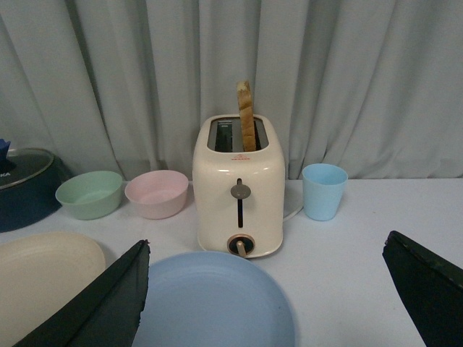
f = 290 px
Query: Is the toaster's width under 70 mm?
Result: No
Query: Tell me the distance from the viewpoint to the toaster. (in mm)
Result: 352
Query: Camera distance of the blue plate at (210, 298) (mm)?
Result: 371
